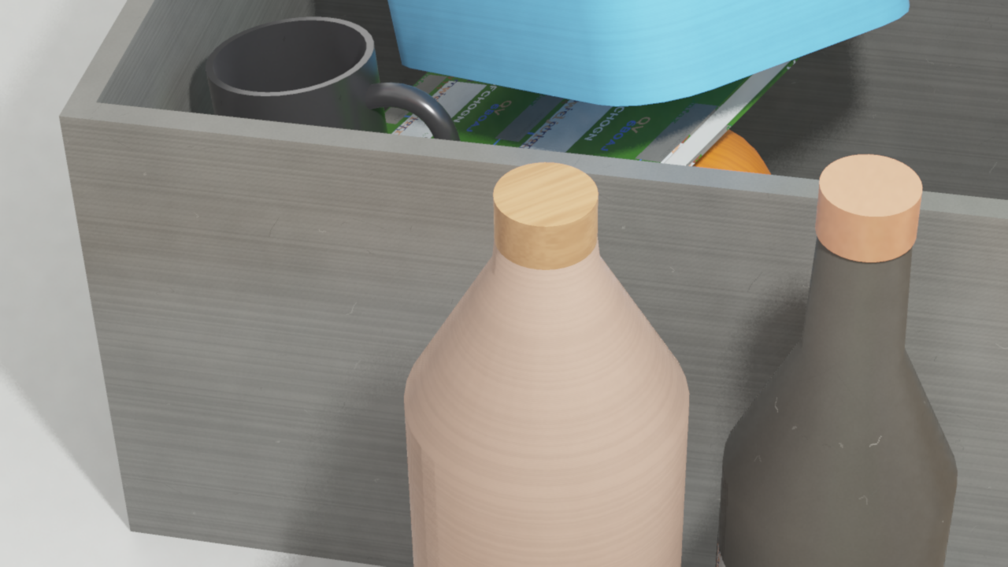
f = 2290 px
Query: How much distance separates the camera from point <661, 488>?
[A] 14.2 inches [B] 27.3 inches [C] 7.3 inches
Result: [B]
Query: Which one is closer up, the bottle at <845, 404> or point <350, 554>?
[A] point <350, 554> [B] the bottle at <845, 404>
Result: [B]
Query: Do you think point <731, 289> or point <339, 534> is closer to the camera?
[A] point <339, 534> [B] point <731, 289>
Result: [B]
